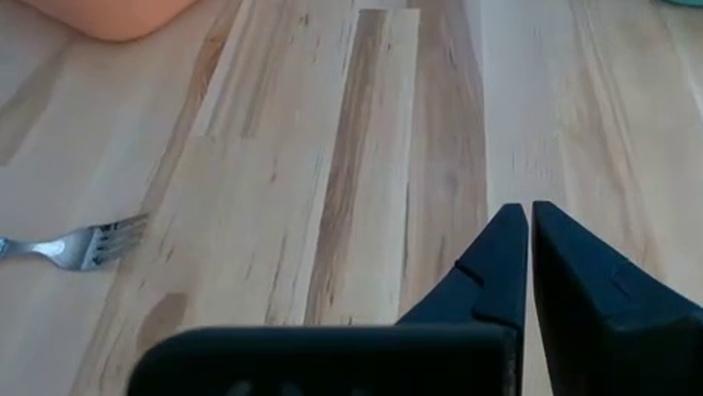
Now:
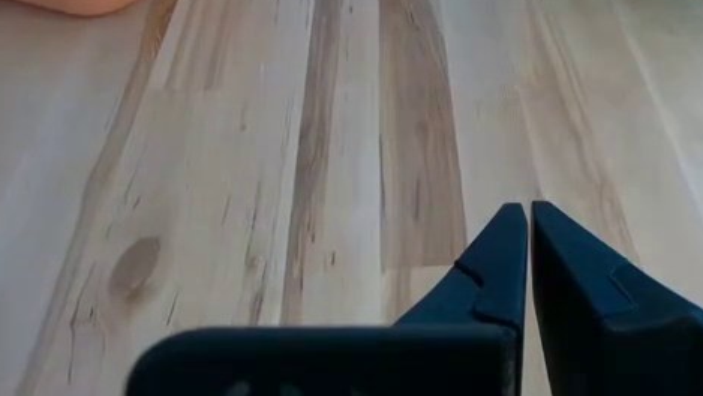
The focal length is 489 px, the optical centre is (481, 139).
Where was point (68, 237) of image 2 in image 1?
[106, 288]
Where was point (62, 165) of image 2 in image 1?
[108, 214]
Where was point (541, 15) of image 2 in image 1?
[590, 50]
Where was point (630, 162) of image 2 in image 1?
[680, 224]
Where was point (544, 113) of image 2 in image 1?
[586, 163]
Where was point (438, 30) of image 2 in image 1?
[476, 69]
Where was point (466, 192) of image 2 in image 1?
hidden
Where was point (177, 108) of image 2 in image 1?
[215, 156]
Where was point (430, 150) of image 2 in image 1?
[459, 205]
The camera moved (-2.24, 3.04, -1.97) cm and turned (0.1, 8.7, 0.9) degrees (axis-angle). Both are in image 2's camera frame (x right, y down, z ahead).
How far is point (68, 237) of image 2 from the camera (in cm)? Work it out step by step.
In image 1: (106, 288)
Lens distortion: too large to triangulate
Depth by eye ≈ 22.3 cm
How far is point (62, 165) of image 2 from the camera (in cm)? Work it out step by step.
In image 1: (108, 214)
Lens distortion: too large to triangulate
Depth by eye ≈ 24.3 cm
